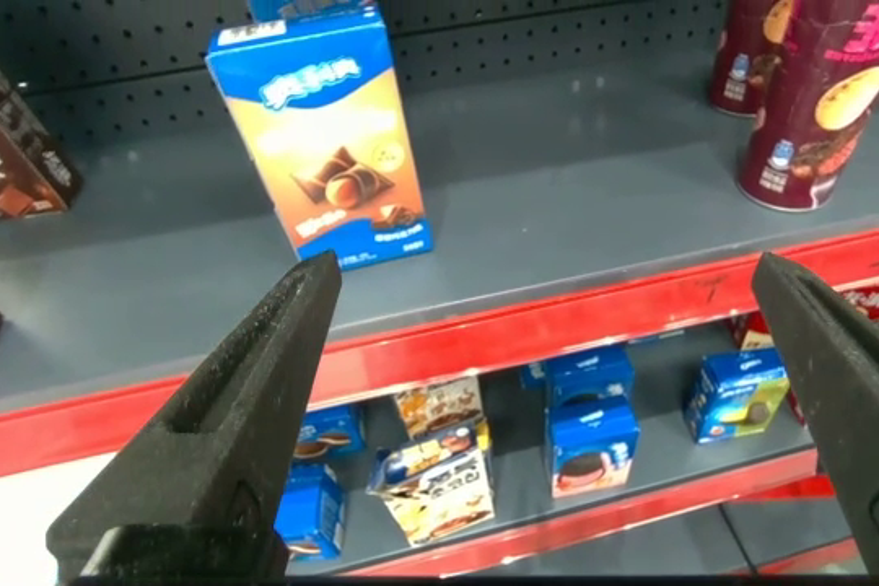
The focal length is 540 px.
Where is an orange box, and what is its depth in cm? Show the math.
Position in the image: (303, 74)
Opposite edges: (252, 157), (404, 123)
Size in the image = sqrt((404 - 252)^2 + (157 - 123)^2) = 156 px
Real size ≈ 8.3 cm
Distance from the camera = focal length * real size / size in the image = 540 * 8.3 / 156 = 28.7 cm
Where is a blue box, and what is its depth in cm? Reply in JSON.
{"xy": [741, 389], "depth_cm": 63.0}
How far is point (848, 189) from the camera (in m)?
0.394
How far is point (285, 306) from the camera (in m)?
0.101
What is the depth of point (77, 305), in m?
0.352
